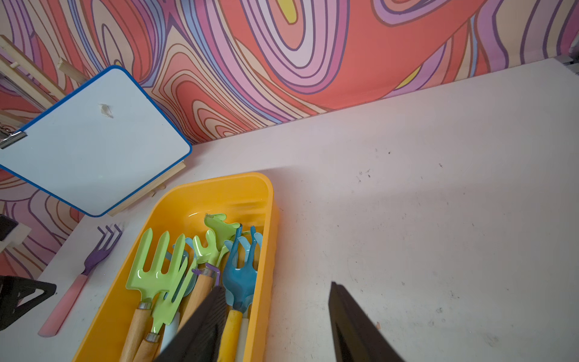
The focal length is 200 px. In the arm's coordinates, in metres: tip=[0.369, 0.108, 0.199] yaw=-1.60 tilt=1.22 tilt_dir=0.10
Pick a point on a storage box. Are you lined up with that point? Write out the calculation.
Storage box: at (266, 266)
Going straight down, the gripper lands at: (338, 344)
Error right in the picture ≈ -0.068 m
Error up in the picture ≈ 0.069 m
Picture right, in the arm's axes = (cos(yaw), sin(yaw)) = (cos(-1.60), sin(-1.60)) = (-0.029, -1.000)
Picture up, in the arm's axes = (-sin(yaw), cos(yaw)) = (1.000, -0.029)
Move = error right · picture right + error up · picture up = -0.068 · (-0.029, -1.000) + 0.069 · (1.000, -0.029) = (0.071, 0.066) m
New position = tip + move = (0.369, 0.108) + (0.071, 0.066) = (0.440, 0.174) m
Length of the move = √(0.071² + 0.066²) = 0.097 m
Lined up (within 0.02 m)? 0.097 ≥ 0.02, so no
